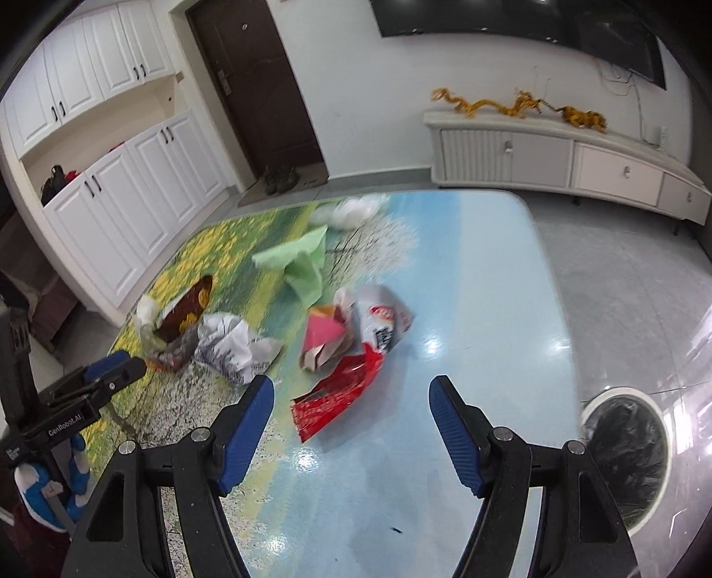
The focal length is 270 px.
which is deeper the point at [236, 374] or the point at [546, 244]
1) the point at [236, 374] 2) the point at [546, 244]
2
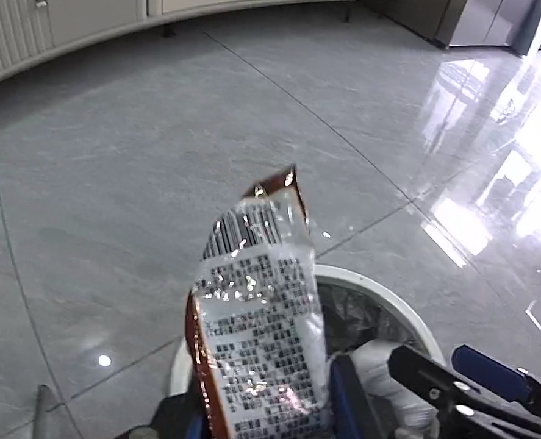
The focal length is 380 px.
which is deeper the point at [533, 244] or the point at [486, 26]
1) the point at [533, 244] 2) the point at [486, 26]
2
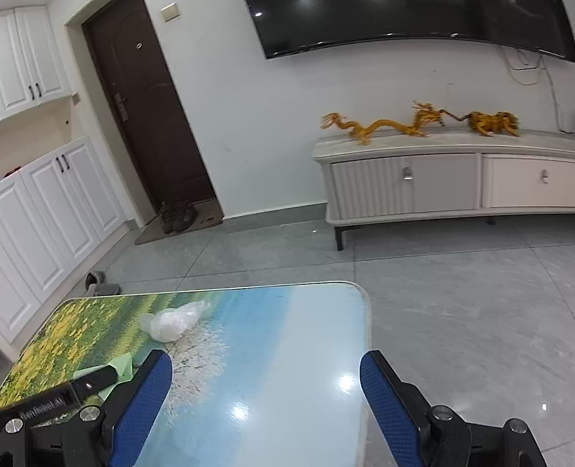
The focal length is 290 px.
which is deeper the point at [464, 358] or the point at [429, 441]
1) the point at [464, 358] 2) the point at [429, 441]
1
